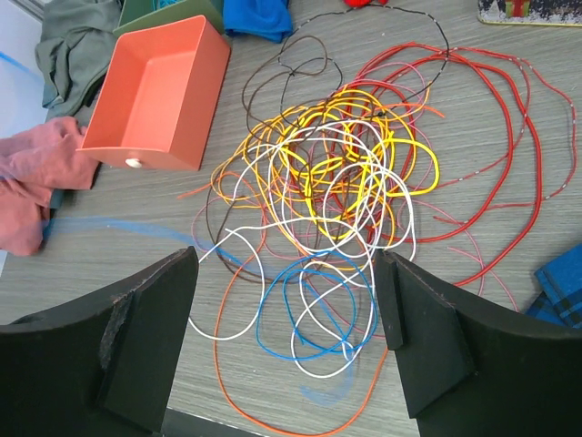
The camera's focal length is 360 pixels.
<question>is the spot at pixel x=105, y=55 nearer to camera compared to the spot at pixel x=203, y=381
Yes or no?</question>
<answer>No</answer>
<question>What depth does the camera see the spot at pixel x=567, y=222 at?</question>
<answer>About 279 mm</answer>
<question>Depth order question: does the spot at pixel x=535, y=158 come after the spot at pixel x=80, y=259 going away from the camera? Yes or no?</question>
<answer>No</answer>
